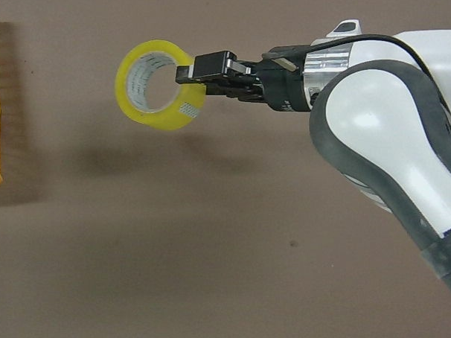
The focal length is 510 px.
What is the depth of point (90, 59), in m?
0.866
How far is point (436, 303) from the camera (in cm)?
83.4
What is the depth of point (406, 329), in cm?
82.6
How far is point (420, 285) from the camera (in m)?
0.838
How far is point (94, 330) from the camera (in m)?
0.819
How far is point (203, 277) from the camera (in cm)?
83.4
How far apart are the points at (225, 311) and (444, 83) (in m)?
0.538
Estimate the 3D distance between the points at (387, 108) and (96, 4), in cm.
63.1
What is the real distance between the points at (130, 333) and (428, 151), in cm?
62.1
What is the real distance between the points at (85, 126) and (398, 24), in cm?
56.0
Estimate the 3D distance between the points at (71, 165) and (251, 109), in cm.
31.4
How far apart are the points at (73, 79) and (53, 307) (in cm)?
37.4
